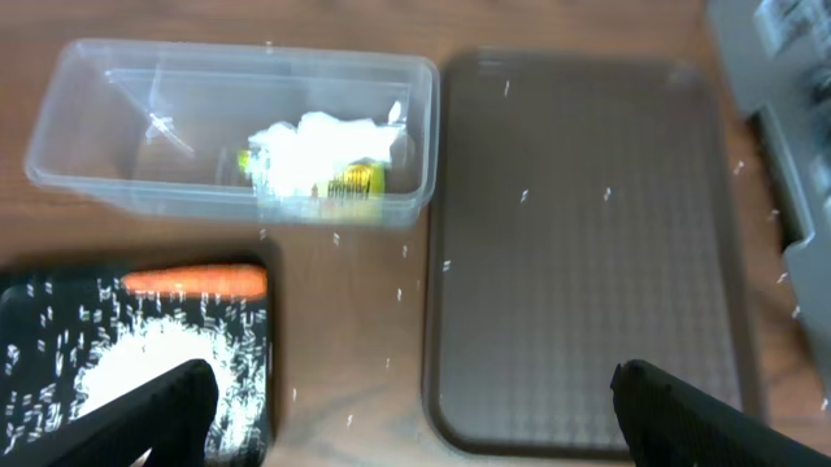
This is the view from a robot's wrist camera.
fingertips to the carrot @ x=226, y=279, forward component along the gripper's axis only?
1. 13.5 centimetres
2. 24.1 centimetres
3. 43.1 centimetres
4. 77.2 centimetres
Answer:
2. 24.1 centimetres
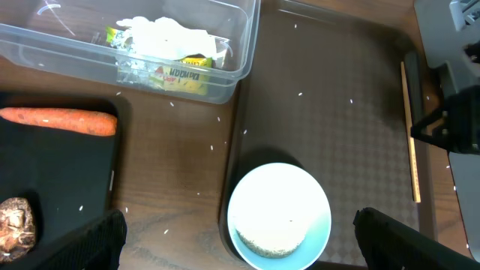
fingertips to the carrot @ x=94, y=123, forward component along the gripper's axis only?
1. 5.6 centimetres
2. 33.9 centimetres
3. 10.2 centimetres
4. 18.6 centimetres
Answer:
4. 18.6 centimetres
